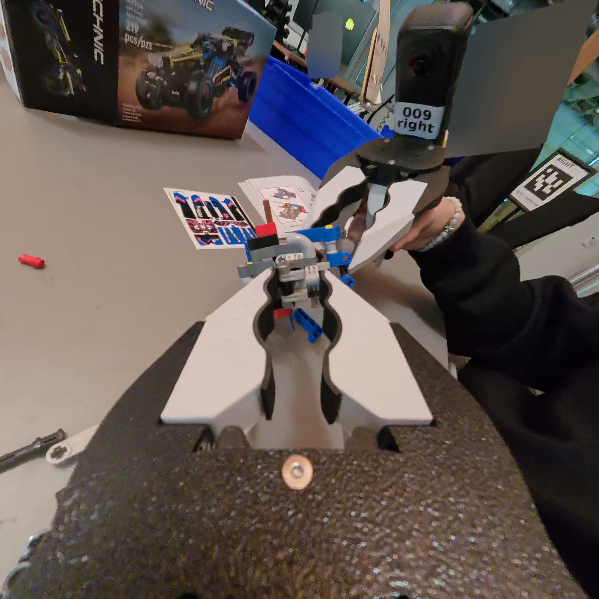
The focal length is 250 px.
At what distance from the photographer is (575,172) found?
1331 mm

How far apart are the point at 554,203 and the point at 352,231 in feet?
4.68

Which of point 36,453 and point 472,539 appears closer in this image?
point 472,539

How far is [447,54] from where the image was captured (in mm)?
168

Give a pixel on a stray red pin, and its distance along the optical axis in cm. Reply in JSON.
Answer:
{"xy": [31, 260], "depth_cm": 14.3}

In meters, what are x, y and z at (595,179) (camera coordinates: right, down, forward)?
(4.636, -1.877, 3.933)

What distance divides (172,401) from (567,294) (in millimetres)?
407

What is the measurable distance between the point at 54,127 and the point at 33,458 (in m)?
0.27

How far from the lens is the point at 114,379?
0.13 metres

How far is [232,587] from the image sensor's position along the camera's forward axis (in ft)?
0.12

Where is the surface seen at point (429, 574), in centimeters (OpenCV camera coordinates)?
(2.0, 4.2, 3.8)

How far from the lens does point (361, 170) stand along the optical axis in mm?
218

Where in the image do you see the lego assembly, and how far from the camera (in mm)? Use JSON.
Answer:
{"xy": [291, 259], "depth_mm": 149}

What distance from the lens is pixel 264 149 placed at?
444mm

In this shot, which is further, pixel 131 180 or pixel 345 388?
pixel 131 180

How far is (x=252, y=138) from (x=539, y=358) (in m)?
0.54

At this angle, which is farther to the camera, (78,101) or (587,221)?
(587,221)

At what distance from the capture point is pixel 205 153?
329 mm

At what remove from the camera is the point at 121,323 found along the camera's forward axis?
0.15 m
